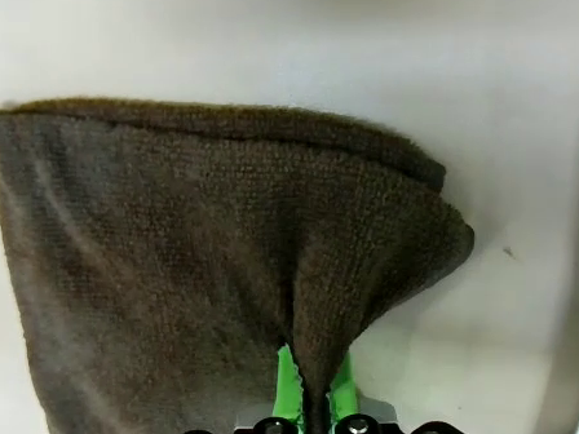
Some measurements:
Of the spot at pixel [557, 137] and the spot at pixel [167, 390], which is a longer way from the camera? The spot at pixel [167, 390] is further away.
How far into the scene is the spot at pixel [220, 94], counting from the camera? (in inches) 5 in from the camera.
Based on this photo, what's the distance between the spot at pixel [102, 274] and the spot at pixel [557, 137]? (in inches) They're about 6 in apart.
In the actual world, the spot at pixel [220, 94] is how far from the spot at pixel [167, 390]? (in inches) That's roughly 4 in.
